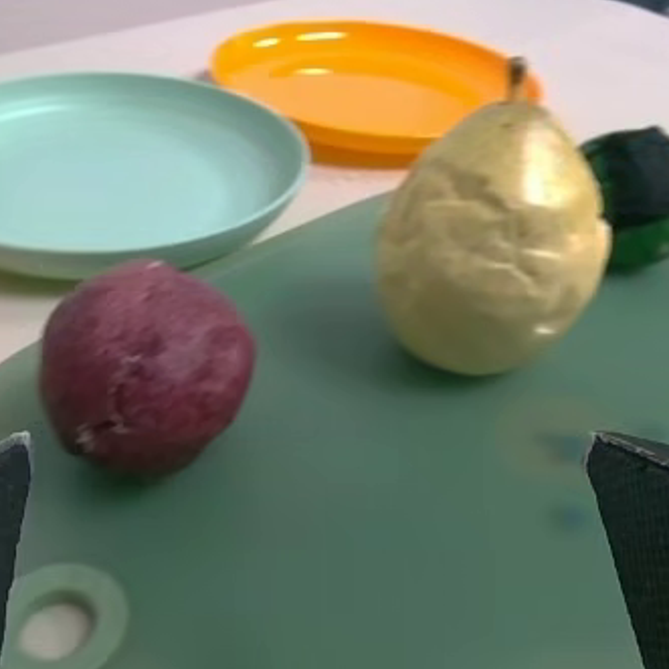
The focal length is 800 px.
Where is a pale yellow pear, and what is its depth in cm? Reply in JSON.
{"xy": [494, 235], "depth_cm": 23.4}
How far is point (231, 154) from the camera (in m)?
0.410
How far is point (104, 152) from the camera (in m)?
0.410
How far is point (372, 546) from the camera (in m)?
0.220
